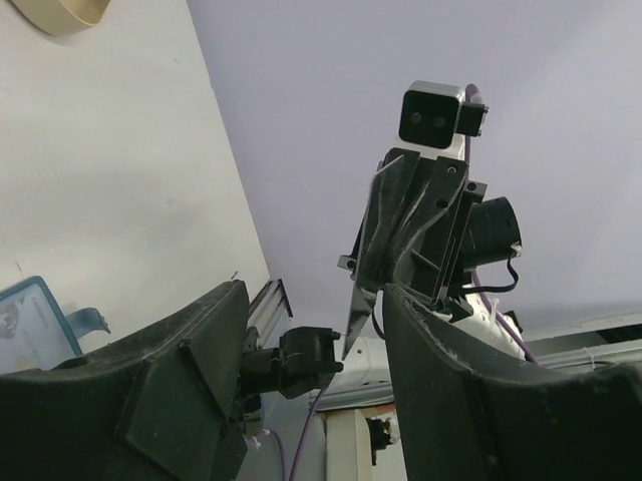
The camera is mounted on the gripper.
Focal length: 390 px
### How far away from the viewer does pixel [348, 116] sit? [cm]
76.1 centimetres.

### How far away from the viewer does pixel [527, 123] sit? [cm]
71.9 centimetres.

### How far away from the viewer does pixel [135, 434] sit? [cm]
6.4 centimetres.

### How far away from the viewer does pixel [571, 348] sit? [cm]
81.7 centimetres.

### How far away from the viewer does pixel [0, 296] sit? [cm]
26.5 centimetres.

